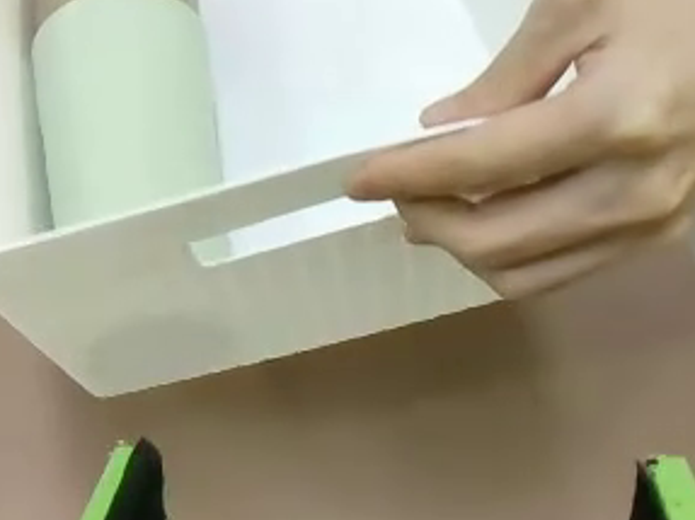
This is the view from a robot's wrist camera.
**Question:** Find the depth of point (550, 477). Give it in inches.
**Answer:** Approximately 18.7 in.

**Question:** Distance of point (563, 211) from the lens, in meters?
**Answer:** I'd say 0.233 m.

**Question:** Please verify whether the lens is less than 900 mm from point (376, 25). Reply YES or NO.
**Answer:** YES

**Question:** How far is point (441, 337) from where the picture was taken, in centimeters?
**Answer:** Depth: 52.2 cm.

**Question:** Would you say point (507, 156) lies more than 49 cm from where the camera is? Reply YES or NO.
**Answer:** NO

